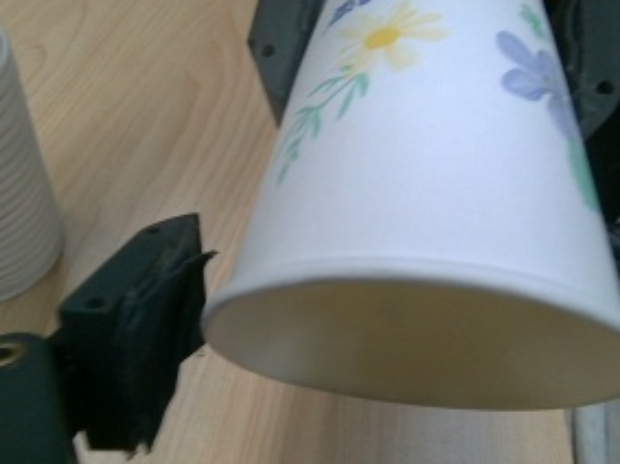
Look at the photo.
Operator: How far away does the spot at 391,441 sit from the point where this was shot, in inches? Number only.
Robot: 8.2
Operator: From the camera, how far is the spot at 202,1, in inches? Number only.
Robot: 16.1
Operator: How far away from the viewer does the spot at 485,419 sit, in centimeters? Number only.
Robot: 22.2
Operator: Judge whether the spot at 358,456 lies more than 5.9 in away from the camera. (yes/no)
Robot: Yes.
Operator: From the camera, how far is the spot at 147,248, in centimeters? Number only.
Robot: 8.6
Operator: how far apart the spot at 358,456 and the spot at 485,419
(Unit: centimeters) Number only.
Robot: 6.7
